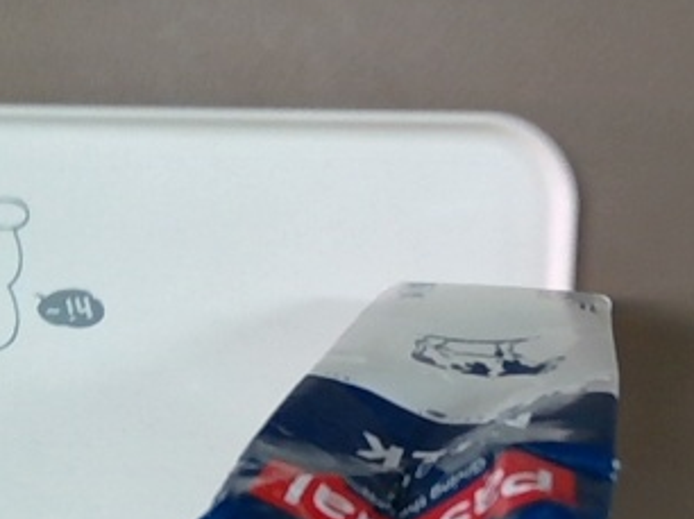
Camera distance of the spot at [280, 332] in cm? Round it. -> About 35 centimeters.
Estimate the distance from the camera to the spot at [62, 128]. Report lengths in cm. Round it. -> About 37 centimeters.
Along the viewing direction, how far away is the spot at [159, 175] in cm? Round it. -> About 36 centimeters.
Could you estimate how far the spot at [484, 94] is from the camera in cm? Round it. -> About 33 centimeters.
